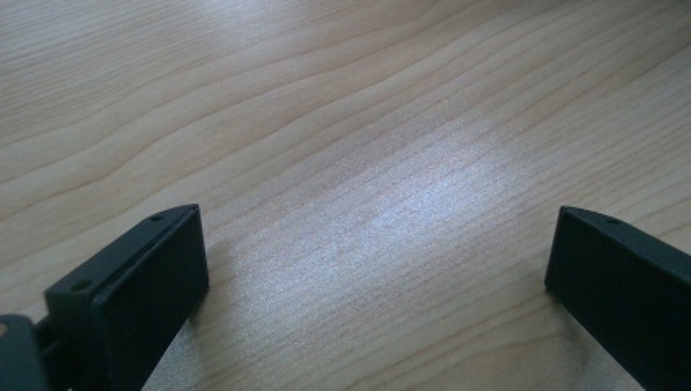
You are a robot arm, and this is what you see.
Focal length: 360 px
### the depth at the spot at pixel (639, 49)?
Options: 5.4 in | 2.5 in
5.4 in

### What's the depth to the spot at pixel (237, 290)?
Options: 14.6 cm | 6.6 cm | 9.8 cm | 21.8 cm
9.8 cm

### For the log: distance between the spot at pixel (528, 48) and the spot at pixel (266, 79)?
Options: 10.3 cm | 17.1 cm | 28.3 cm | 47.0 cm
10.3 cm

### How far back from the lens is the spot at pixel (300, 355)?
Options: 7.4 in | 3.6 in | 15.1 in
3.6 in

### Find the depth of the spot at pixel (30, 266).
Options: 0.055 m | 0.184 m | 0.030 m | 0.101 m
0.101 m

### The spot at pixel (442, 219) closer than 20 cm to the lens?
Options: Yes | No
Yes

